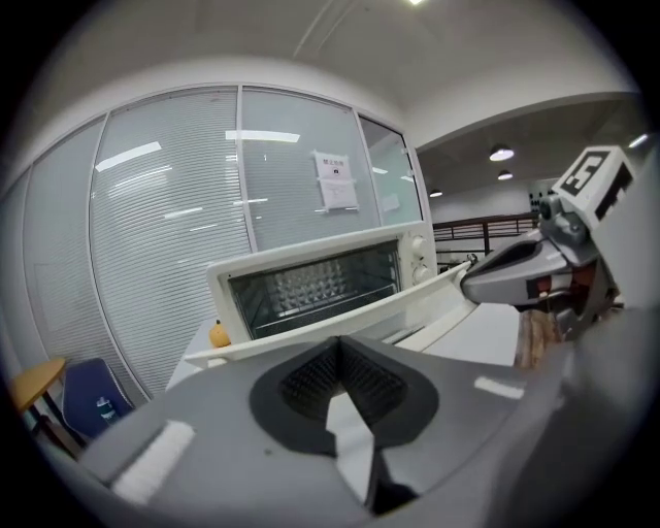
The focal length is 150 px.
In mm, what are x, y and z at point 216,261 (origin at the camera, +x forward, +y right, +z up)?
(732, -618, 3)

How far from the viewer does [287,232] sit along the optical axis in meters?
0.935

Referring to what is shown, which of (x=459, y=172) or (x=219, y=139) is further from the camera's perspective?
(x=459, y=172)

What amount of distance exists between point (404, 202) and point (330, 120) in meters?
1.155

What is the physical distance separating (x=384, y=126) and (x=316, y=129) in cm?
103.1

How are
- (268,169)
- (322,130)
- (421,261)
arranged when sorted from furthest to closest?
(322,130) → (268,169) → (421,261)

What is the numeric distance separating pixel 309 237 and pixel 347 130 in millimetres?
1068

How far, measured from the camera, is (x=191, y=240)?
66.1cm

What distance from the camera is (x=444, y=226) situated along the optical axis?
5.790 ft

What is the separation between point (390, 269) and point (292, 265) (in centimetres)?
21.5

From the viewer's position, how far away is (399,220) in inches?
61.26

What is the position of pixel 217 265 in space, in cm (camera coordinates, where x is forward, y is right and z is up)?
(19.0, -15.9, -0.5)

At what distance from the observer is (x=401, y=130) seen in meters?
1.554

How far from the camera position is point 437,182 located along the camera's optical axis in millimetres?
4511

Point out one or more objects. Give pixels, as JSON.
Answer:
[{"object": "oven", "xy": [320, 278]}]

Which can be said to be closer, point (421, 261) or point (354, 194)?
point (421, 261)

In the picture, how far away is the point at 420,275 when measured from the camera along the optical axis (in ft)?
0.944

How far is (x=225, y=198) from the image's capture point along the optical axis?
2.431 feet
